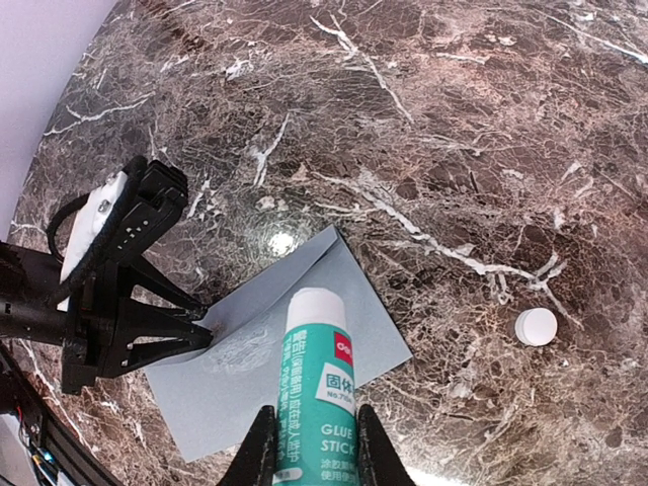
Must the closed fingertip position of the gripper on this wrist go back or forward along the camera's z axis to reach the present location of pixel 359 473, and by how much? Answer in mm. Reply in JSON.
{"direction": "back", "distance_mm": 22}

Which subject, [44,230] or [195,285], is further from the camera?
[44,230]

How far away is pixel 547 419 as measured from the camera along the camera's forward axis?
179 mm

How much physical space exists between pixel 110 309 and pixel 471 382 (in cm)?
22.7

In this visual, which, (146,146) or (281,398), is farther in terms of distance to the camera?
(146,146)

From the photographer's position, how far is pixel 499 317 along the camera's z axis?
8.11 inches

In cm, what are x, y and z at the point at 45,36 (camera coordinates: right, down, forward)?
(-47.5, -36.3, 40.5)

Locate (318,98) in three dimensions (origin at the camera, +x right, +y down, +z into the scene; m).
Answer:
(0.003, -0.124, 0.281)

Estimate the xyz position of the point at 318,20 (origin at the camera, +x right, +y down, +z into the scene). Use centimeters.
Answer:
(0.4, -22.5, 30.2)

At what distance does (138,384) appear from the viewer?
28.5 cm

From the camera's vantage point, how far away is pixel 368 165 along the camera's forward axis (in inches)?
10.07

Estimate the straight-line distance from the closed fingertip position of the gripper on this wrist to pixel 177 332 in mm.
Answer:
144

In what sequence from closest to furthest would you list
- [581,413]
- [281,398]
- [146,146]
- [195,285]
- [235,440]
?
[281,398]
[581,413]
[235,440]
[195,285]
[146,146]

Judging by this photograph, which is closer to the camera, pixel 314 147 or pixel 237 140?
pixel 314 147

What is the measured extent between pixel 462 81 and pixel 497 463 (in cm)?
29.0

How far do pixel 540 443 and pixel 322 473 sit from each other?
20.7cm

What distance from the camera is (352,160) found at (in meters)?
0.26

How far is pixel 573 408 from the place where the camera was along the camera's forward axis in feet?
0.57

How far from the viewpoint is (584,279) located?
190 mm

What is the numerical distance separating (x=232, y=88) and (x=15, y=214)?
453 mm

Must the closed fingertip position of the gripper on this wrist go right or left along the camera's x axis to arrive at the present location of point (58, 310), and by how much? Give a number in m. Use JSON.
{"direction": "left", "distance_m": 0.144}

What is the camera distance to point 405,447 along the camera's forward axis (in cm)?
20.7

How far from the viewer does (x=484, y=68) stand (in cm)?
24.0

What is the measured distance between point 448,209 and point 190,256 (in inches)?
8.40

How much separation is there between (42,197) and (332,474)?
0.55 meters

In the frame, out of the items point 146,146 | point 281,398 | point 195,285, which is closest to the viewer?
point 281,398

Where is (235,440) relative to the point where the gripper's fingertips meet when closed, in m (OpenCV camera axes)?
(-0.064, 0.107, 0.150)
